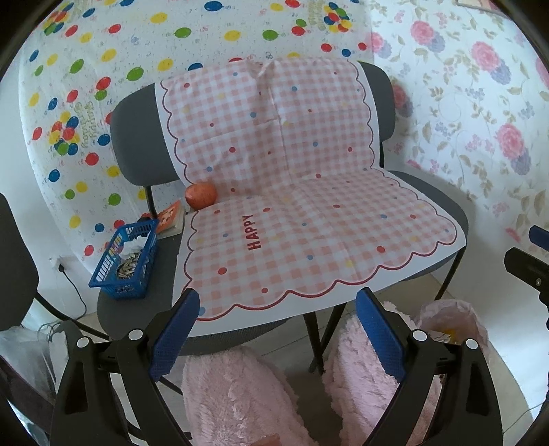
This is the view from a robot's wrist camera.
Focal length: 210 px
(1) depth check: point (420, 97) beyond point (227, 403)? Reply YES or NO.
Solution: YES
(2) Find the distance between point (145, 88) and the camera. Roughly is fine.
Solution: 14 inches, roughly.
(3) what is distance of point (166, 224) to the camera
Roughly is fine.
Solution: It's 17 inches away.
(4) Depth estimate for point (317, 127), please. Roughly is fine.
Solution: The depth is 20 inches.
(5) distance from camera to point (299, 296)? Roughly is fine.
Solution: Looks like 11 inches.
(6) From the camera, how far is point (314, 139)? Roughly is fine.
Solution: Close to 20 inches.
